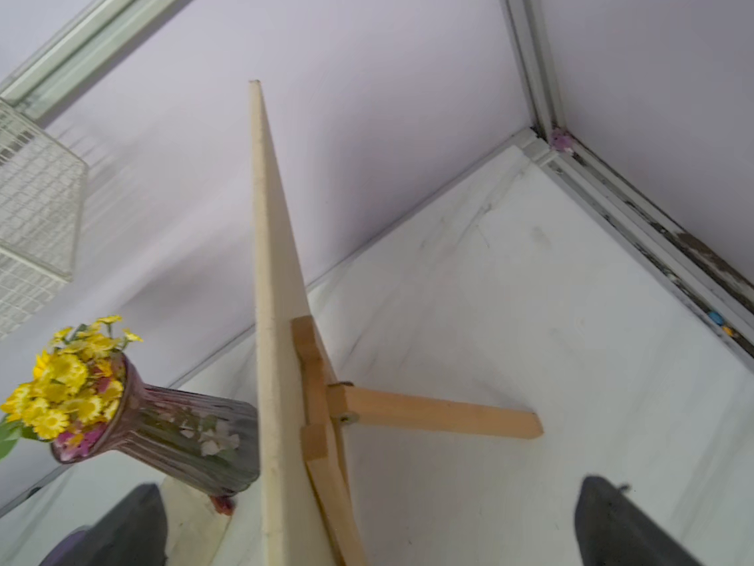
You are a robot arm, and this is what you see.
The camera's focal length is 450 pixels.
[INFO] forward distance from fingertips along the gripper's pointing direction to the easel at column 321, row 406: 144 millimeters
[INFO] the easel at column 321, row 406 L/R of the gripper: left
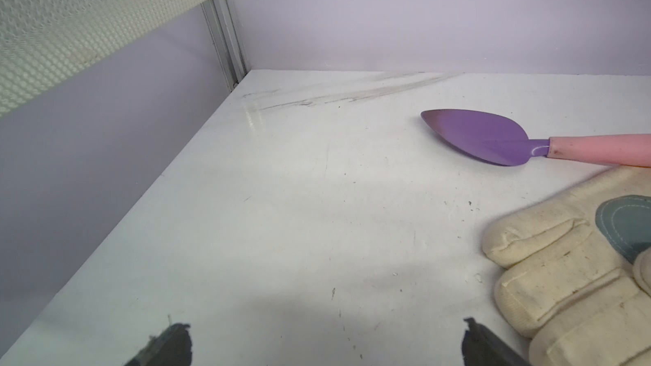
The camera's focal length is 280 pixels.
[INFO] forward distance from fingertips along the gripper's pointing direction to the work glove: 51 millimeters
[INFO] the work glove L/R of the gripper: right
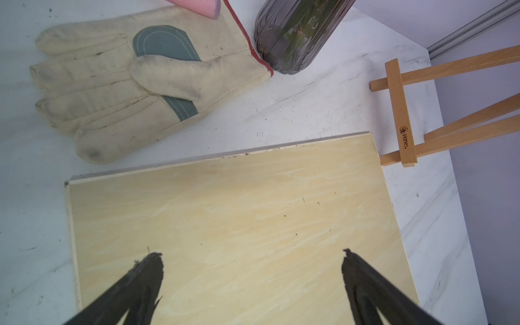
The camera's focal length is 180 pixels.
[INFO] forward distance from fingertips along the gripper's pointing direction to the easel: 216 millimeters
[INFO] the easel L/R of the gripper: right
